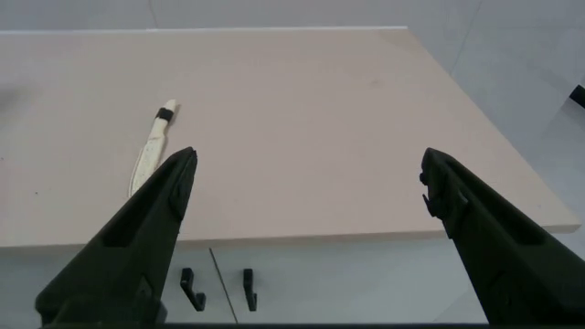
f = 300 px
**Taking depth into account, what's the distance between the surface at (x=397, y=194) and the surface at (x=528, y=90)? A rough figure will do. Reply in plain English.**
The 3D distance between the surface at (x=397, y=194) and the surface at (x=528, y=90) comes to 0.97m.

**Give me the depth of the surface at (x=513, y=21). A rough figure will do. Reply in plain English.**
From the lens, the surface at (x=513, y=21) is about 0.83m away.

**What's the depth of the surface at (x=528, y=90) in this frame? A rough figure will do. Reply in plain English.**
By my estimate, the surface at (x=528, y=90) is 1.00m from the camera.

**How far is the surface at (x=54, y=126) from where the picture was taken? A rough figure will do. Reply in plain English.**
The photo places the surface at (x=54, y=126) at a depth of 0.44m.

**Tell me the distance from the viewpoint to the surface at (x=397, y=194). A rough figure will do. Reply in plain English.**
The z-distance from the camera to the surface at (x=397, y=194) is 0.37m.

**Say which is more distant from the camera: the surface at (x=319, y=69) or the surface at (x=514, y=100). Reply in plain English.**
Between the surface at (x=319, y=69) and the surface at (x=514, y=100), the object deeper in the scene is the surface at (x=514, y=100).

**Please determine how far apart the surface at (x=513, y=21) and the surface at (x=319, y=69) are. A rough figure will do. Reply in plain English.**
Straight-line distance, the surface at (x=513, y=21) to the surface at (x=319, y=69): 0.64m.

